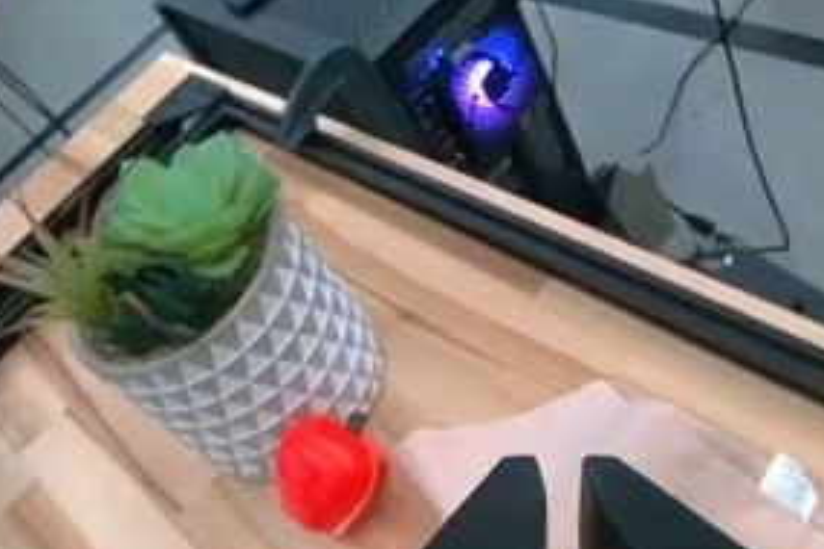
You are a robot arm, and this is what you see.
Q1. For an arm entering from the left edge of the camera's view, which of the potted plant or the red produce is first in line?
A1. the potted plant

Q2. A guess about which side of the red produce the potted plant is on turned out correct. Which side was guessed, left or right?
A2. left

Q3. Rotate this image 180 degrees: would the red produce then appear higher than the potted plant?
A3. yes

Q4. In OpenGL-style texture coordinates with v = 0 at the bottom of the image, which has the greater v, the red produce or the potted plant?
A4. the potted plant

